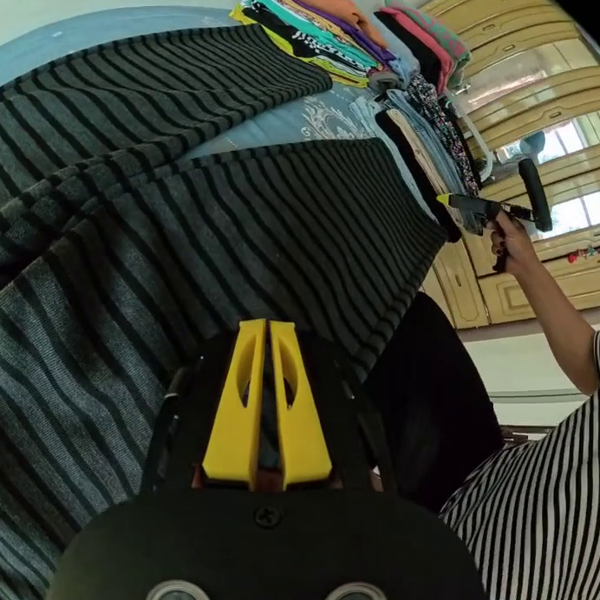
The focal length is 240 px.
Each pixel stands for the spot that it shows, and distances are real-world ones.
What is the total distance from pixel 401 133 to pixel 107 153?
0.646 m

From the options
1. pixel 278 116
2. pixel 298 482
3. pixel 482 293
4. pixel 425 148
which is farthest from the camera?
pixel 482 293

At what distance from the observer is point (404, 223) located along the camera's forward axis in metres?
0.488

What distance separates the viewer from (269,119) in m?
0.352

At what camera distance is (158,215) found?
18.2 centimetres

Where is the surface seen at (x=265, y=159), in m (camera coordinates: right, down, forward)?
(-0.039, -0.181, 0.288)

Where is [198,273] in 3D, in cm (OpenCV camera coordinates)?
(-8.5, -2.4, 19.6)

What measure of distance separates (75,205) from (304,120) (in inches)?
16.87

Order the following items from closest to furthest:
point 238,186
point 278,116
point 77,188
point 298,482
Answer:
point 298,482, point 77,188, point 238,186, point 278,116

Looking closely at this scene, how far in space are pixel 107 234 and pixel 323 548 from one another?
0.218 meters

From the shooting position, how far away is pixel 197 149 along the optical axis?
25.2cm

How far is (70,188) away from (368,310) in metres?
0.360

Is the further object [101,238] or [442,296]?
[442,296]

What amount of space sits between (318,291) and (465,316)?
2.053 m

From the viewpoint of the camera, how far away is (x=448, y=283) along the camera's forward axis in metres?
1.830

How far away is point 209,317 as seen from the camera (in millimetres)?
190

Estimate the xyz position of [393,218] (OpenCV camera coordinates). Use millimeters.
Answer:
(185, -163, 459)

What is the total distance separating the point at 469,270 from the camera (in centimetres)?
166.8

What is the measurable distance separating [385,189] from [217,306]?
45.1 cm

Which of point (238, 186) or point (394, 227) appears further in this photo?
point (394, 227)

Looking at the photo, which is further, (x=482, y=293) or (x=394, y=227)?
(x=482, y=293)

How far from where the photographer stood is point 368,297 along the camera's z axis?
13.25 inches

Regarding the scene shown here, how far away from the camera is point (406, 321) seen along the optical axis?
0.400m
